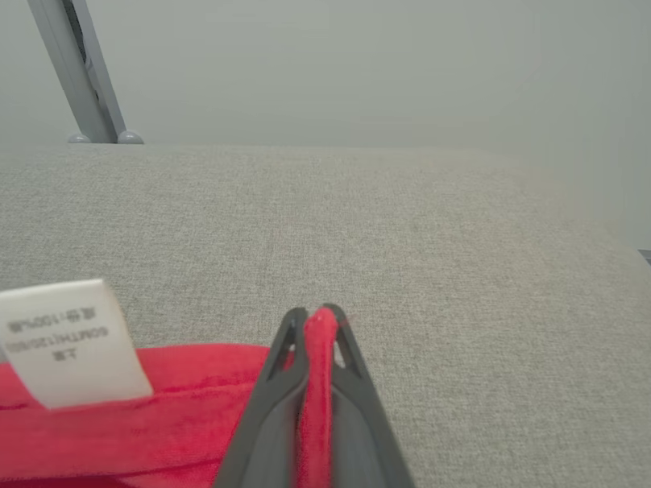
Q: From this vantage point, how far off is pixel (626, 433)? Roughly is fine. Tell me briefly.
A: Approximately 162 millimeters.
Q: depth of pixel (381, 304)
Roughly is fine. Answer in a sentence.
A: The camera is 199 millimeters from pixel (381, 304).
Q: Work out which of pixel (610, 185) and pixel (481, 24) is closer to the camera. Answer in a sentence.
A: It's pixel (481, 24).
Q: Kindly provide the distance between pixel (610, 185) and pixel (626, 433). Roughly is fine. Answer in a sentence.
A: It's about 604 millimeters.
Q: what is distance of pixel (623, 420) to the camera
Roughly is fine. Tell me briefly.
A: 167 millimeters, roughly.
